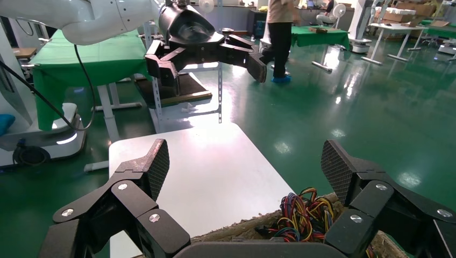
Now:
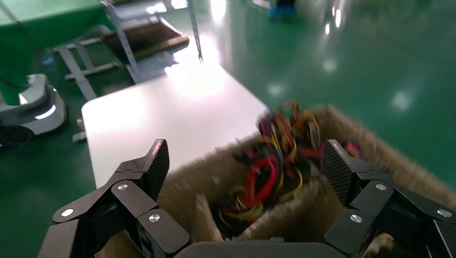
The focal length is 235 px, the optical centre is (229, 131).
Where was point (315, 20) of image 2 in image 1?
[327, 92]
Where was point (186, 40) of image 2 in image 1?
[210, 95]
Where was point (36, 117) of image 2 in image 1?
[57, 142]
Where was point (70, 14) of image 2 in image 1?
[117, 62]
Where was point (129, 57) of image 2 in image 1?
[157, 103]
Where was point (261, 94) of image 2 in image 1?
[269, 152]
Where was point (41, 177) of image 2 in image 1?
[44, 201]
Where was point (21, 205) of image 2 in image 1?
[18, 227]
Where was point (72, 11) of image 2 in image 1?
[120, 60]
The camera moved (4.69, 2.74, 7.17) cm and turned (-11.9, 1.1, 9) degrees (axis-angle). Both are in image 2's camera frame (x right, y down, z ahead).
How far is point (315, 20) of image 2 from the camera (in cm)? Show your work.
In image 1: (327, 92)
Lens distortion: small
Corrected for the turn = (327, 92) rotated by (11.9, -1.1, -9) degrees = (316, 24)
Shift in y = 24 - 20 = 4 px, too small to triangulate
Depth by eye ≈ 287.5 cm
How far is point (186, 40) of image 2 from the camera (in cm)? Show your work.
In image 1: (210, 95)
Lens distortion: small
Corrected for the turn = (210, 95) rotated by (11.9, -1.1, -9) degrees = (195, 47)
Shift in x = 195 - 186 = 9 px, too small to triangulate
Depth by eye ≈ 179.3 cm
